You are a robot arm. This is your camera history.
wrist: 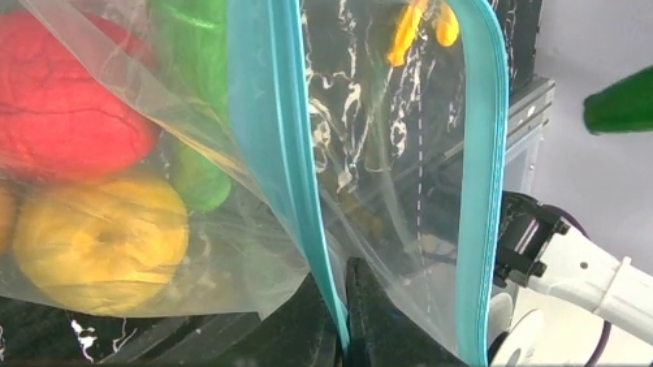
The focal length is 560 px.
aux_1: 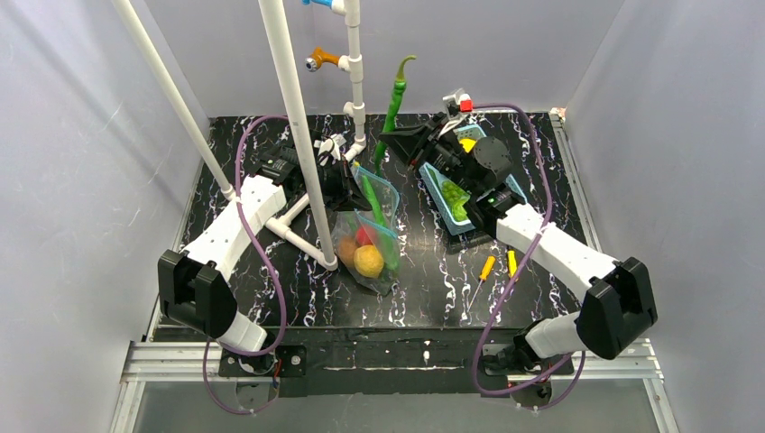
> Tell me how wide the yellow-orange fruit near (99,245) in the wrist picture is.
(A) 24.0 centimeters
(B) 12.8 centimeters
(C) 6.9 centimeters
(C)
